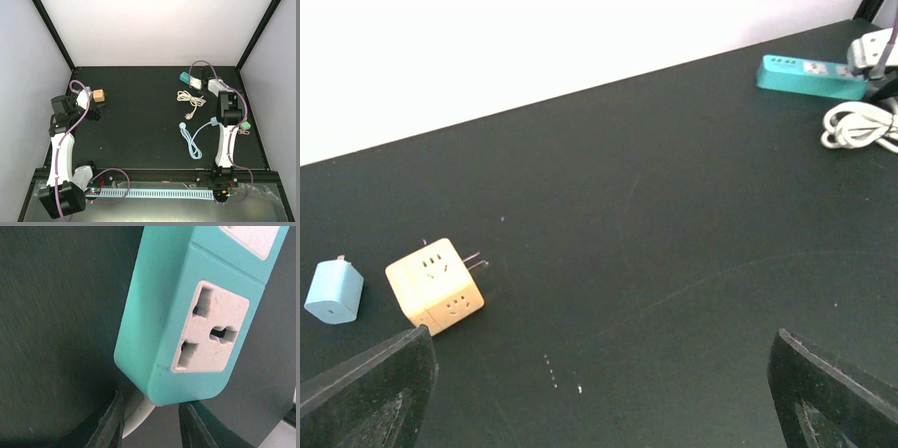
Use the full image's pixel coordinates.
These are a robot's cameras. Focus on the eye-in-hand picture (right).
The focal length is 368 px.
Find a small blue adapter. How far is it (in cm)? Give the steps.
Position in the image: (333, 291)
Endpoints: (326, 323), (345, 260)
Apparent size = √((345 − 326)² + (323 − 260)²) = 66 px
Physical size ≈ 5.8 cm
Distance = focal length × physical size ÷ apparent size = 368 × 5.8 ÷ 66 = 32.3 cm
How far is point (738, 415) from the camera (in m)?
0.292
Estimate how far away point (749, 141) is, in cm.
50.2
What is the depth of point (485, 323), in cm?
33.8
